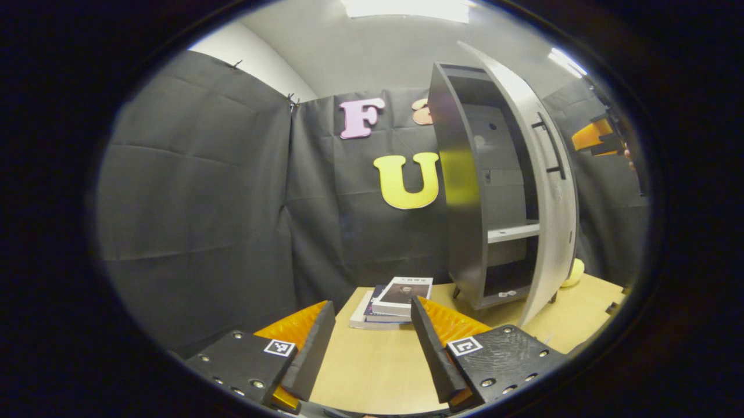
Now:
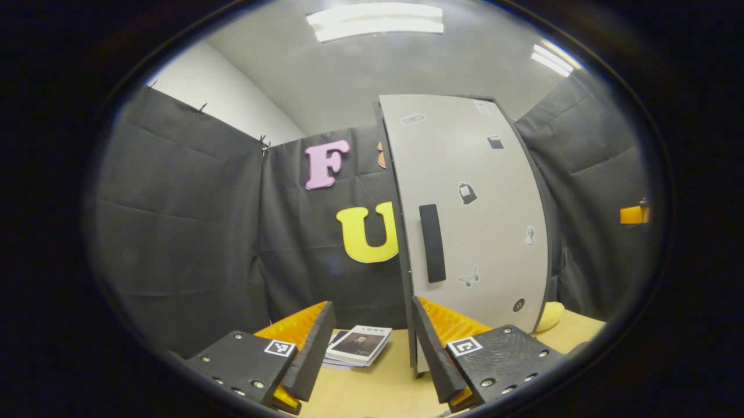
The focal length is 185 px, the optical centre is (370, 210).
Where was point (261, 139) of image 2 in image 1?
[289, 96]
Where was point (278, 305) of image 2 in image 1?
[303, 259]
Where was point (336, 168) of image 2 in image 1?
[372, 121]
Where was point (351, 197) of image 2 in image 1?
[388, 146]
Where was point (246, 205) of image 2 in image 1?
[276, 153]
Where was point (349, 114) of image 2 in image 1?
[368, 81]
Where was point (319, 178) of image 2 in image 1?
[355, 129]
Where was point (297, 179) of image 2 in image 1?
[331, 129]
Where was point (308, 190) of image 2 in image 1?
[343, 139]
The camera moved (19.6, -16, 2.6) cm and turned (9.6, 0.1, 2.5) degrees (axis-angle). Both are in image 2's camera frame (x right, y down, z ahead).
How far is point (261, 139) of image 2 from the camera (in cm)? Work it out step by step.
Match in image 1: (289, 96)
Lens distortion: too large to triangulate
Depth ~ 119.4 cm
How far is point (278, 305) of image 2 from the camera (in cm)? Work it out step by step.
Match in image 1: (303, 259)
Lens distortion: too large to triangulate
Depth ~ 88.1 cm
